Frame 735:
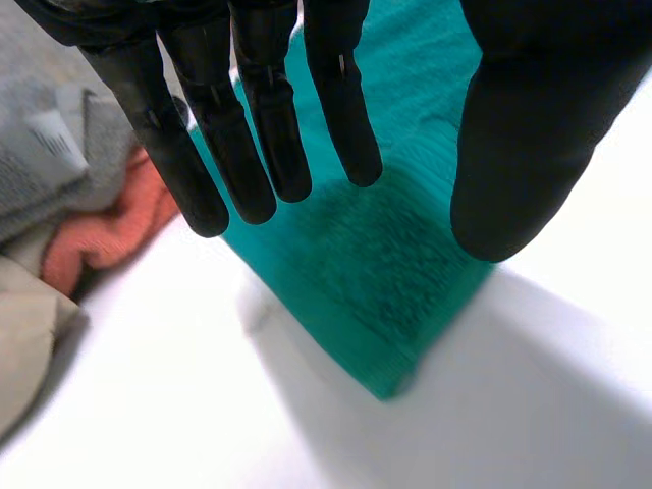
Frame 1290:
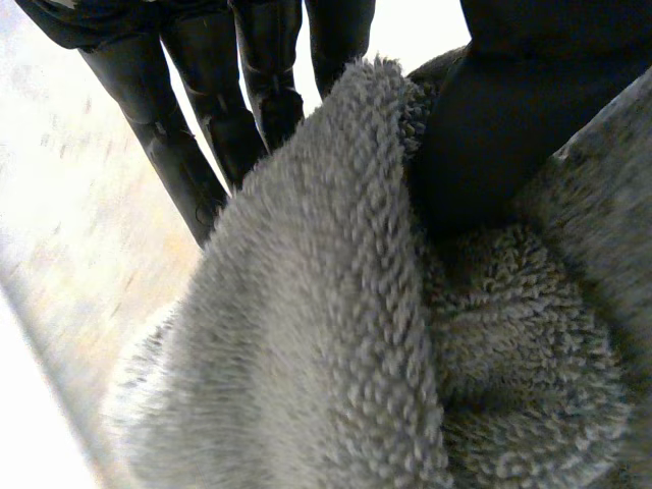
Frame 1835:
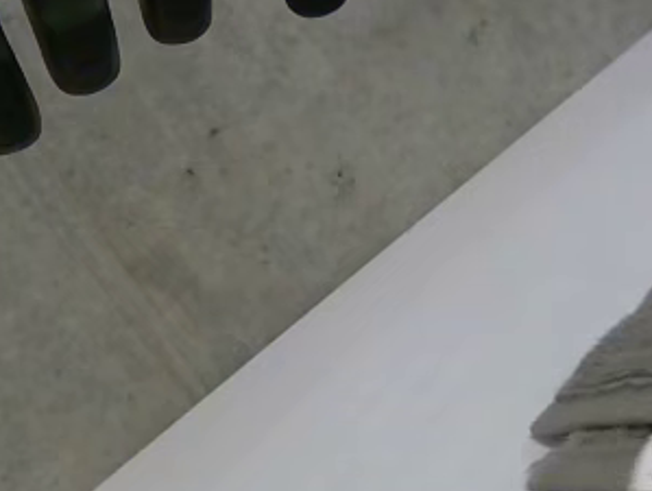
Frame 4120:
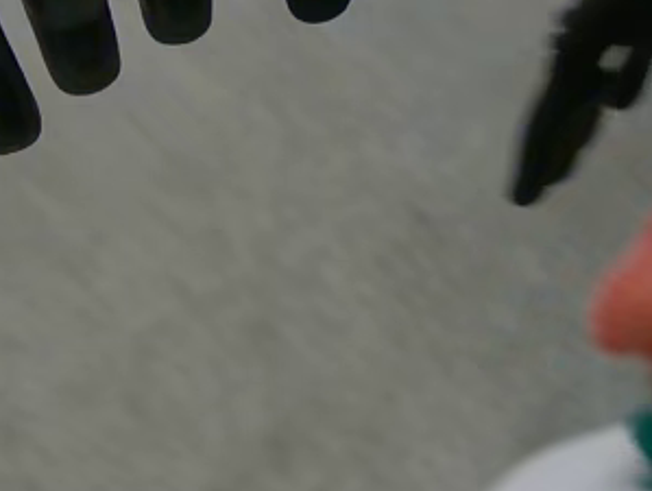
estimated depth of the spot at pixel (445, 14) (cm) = 110.5
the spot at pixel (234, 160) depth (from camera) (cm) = 82.3
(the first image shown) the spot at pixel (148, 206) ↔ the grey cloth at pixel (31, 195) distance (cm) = 8.0
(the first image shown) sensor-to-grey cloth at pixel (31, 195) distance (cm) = 25.6
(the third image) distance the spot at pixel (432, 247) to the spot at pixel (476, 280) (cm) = 13.8
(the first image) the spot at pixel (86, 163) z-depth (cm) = 27.8
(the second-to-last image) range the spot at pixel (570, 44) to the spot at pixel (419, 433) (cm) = 60.6
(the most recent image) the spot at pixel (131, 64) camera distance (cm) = 80.2
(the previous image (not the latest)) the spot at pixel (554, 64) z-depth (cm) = 88.0
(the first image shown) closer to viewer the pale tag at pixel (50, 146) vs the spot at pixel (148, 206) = pale tag at pixel (50, 146)
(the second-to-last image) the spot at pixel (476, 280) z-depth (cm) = 54.6
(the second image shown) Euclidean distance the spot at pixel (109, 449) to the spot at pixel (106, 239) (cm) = 27.0
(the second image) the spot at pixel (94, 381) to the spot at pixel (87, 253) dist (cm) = 17.3
